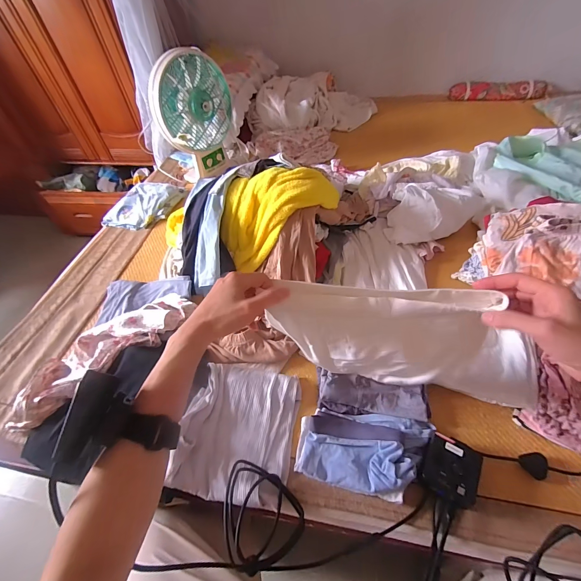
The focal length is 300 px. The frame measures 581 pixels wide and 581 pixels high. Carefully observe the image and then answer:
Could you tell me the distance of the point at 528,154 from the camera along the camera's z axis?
1001mm

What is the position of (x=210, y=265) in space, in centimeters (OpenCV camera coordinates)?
(-19.6, -6.0, 73.6)

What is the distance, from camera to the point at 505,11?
1277 mm

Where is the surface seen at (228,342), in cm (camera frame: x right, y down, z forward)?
(-13.5, 11.2, 65.1)

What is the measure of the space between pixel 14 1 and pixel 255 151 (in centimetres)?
99.4

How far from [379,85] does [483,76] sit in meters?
0.484

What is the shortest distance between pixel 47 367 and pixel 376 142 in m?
1.336

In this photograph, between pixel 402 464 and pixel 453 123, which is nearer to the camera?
pixel 402 464

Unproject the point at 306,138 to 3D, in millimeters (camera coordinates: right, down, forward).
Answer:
(68, -625, 1234)

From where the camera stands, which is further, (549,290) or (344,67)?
(344,67)

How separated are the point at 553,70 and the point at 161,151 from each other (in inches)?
68.33

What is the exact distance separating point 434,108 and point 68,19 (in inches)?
59.66

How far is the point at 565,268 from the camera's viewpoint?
566 millimetres

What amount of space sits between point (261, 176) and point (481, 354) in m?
0.623

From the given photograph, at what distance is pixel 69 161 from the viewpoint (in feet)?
5.113

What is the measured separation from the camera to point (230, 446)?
531 millimetres

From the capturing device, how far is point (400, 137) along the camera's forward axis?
1.283 m

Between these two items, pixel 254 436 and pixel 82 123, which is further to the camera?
pixel 82 123

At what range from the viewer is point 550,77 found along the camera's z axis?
4.362 feet

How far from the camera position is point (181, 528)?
0.473m

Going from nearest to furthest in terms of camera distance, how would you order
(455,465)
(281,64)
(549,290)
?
(549,290) → (455,465) → (281,64)

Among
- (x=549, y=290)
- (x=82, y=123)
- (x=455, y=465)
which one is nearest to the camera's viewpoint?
(x=549, y=290)

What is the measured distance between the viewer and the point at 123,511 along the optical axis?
239 millimetres
